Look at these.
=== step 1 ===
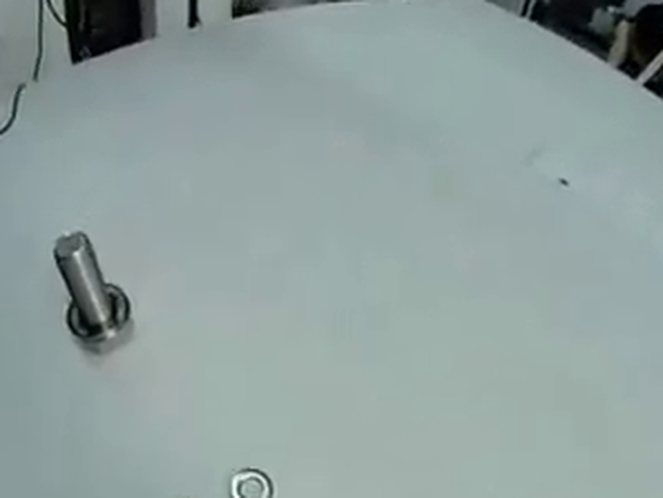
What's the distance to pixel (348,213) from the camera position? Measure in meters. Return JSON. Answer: {"estimate_m": 0.320}
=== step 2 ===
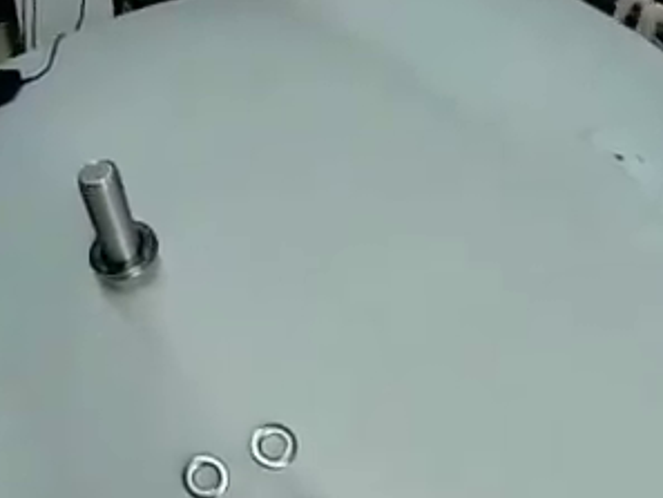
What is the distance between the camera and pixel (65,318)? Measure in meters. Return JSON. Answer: {"estimate_m": 0.205}
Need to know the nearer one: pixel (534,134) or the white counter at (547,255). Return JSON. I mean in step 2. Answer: {"estimate": "white counter at (547,255)"}
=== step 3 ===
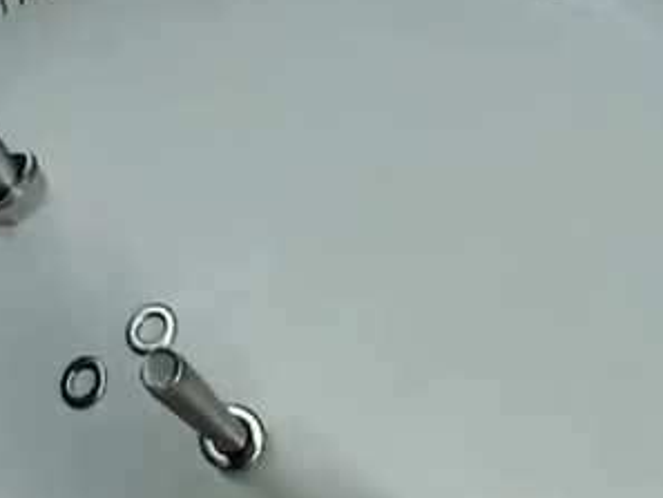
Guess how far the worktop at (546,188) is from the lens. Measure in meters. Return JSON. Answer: {"estimate_m": 0.180}
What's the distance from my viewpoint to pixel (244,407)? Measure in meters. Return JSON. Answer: {"estimate_m": 0.131}
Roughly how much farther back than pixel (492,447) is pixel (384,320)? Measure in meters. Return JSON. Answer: {"estimate_m": 0.027}
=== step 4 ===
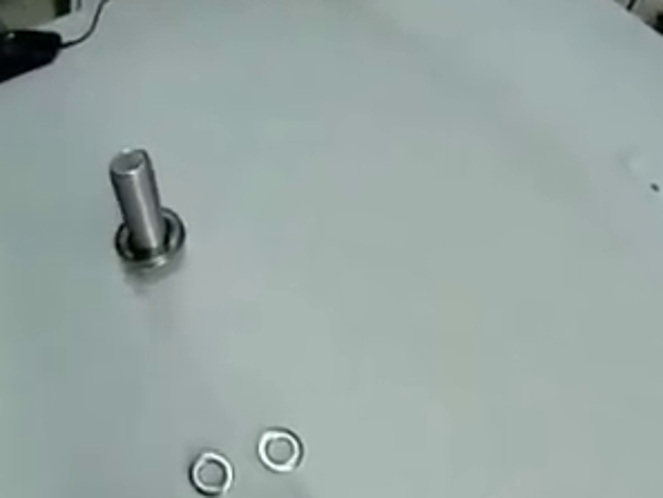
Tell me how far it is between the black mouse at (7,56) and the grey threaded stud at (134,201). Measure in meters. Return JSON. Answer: {"estimate_m": 0.300}
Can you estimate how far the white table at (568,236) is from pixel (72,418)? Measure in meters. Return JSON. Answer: {"estimate_m": 0.304}
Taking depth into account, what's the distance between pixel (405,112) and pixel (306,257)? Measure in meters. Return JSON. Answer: {"estimate_m": 0.158}
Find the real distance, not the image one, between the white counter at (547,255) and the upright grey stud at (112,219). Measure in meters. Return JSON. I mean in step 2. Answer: {"estimate_m": 0.236}
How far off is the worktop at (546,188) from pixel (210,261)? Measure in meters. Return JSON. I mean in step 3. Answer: {"estimate_m": 0.134}
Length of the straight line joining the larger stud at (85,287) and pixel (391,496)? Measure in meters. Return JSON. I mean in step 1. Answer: {"estimate_m": 0.171}
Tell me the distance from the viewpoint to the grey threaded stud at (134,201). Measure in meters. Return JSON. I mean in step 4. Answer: {"estimate_m": 0.192}
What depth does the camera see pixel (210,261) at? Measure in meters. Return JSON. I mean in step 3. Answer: {"estimate_m": 0.165}
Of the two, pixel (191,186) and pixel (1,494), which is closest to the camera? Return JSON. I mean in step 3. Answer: {"estimate": "pixel (1,494)"}
